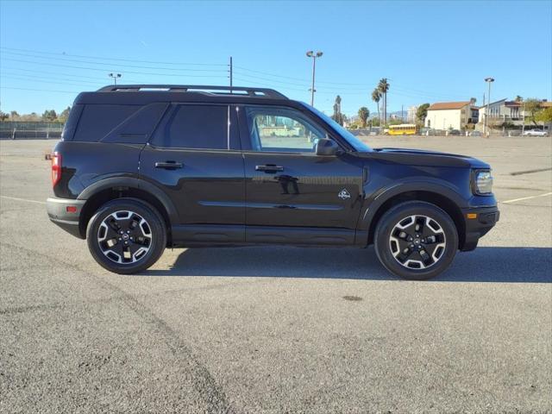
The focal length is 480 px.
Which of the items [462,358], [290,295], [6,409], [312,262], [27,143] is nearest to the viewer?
[6,409]

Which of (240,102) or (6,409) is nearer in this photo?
(6,409)

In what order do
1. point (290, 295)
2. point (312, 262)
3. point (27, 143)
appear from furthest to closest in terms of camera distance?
point (27, 143) > point (312, 262) > point (290, 295)

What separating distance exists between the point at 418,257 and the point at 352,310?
1.25 metres

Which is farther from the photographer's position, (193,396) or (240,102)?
(240,102)

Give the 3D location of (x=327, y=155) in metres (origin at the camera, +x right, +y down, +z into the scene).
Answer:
(0.51, -0.51, 4.85)

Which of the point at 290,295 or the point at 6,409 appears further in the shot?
the point at 290,295

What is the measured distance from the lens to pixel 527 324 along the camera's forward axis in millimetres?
3928

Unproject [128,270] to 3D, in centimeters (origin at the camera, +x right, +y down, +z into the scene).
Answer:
(-154, 66, 505)

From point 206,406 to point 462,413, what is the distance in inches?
55.8

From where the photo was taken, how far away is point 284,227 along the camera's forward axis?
499 cm

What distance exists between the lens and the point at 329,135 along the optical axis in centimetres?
502

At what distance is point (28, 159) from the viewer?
23.0m

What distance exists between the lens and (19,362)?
10.3ft

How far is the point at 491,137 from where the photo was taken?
73.2 meters

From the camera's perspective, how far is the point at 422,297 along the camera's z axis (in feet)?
14.8

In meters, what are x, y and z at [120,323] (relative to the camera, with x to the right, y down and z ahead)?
(-1.21, 0.91, 3.77)

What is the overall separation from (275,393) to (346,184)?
258cm

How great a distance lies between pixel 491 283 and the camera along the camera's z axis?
5000mm

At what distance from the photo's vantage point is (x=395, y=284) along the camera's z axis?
4922mm

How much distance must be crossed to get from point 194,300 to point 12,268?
7.34 ft

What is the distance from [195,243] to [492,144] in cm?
4685

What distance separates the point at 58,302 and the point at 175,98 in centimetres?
232
